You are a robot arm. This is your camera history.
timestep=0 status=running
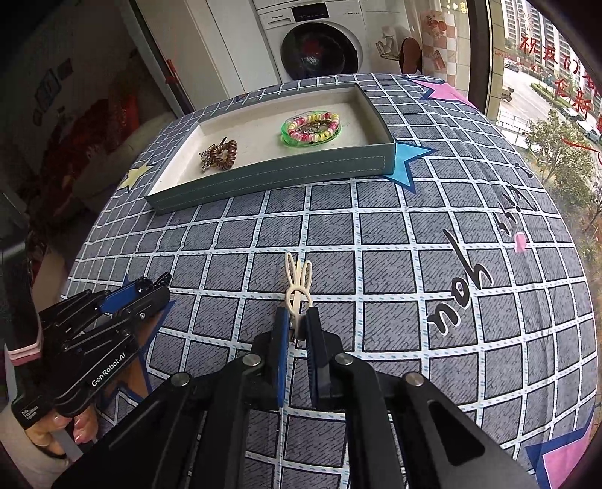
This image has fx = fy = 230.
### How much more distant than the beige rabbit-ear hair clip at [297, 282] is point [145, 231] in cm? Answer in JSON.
{"value_cm": 11.0}

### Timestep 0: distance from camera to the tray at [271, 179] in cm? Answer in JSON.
{"value_cm": 21.9}

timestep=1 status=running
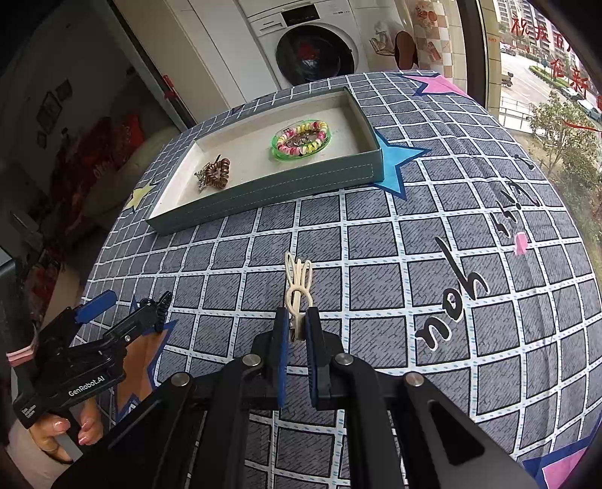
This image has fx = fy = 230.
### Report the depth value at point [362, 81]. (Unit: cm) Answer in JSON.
{"value_cm": 36.7}

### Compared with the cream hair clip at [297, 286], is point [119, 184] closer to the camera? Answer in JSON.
{"value": false}

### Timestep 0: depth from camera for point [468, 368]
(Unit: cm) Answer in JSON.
{"value_cm": 10.3}

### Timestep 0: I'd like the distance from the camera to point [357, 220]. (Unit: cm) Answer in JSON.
{"value_cm": 18.3}

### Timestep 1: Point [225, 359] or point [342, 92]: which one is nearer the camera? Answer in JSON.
{"value": "point [225, 359]"}

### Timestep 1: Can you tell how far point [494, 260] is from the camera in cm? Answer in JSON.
{"value_cm": 12.5}

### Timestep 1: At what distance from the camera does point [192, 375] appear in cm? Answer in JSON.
{"value_cm": 16.2}

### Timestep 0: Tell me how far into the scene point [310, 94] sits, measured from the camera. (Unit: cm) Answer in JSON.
{"value_cm": 31.0}

